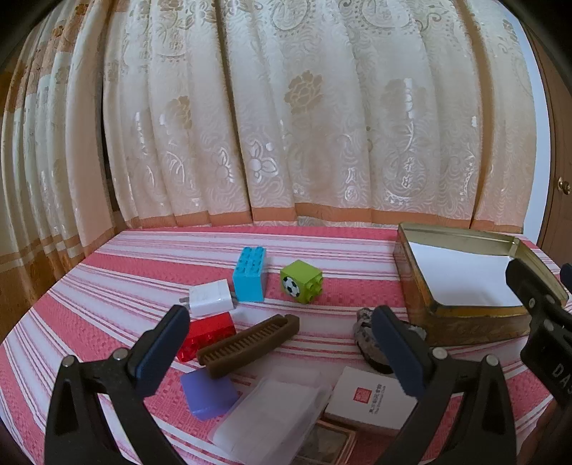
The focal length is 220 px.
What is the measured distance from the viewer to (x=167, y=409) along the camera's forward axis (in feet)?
0.41

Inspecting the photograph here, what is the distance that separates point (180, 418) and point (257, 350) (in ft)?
0.30

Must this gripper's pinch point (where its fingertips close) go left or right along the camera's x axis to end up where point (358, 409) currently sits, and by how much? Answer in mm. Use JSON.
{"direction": "right", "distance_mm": 52}

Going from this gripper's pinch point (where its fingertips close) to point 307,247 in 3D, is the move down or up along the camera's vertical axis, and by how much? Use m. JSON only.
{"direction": "up", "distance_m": 0.031}

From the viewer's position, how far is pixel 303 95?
333 mm

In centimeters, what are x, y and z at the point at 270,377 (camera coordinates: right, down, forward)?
(-0.8, 11.1, 16.0)

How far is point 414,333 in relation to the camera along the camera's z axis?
0.07 metres

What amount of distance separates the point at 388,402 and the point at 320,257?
242 mm

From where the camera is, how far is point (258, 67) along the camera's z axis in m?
0.28

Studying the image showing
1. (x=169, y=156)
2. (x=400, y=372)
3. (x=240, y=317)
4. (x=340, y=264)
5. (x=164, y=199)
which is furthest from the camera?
(x=164, y=199)

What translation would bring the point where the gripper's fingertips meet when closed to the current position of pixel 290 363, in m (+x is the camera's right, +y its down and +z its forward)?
(0.009, 0.069, 0.042)

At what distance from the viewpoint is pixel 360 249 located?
0.34 meters

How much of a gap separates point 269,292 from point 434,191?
384 millimetres

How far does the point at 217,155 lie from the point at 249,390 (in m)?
0.38

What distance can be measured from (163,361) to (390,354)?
0.317ft

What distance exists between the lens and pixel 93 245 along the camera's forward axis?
1.313ft

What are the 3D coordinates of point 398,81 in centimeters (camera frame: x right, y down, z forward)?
(21.5, -29.6, 26.9)

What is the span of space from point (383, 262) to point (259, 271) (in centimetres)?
19.0

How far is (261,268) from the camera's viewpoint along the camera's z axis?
0.807 feet

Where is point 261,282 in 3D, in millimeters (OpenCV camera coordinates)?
(-20, 42, 238)

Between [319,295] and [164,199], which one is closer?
[319,295]

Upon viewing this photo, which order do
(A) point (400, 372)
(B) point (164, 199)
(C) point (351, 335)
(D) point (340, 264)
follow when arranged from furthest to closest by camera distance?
(B) point (164, 199) → (D) point (340, 264) → (C) point (351, 335) → (A) point (400, 372)

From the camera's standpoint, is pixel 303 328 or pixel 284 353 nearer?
pixel 284 353

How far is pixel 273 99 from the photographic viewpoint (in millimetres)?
350

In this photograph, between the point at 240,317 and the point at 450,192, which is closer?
the point at 240,317

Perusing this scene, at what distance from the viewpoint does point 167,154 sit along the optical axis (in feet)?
1.31

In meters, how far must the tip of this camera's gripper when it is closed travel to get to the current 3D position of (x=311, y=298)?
0.12
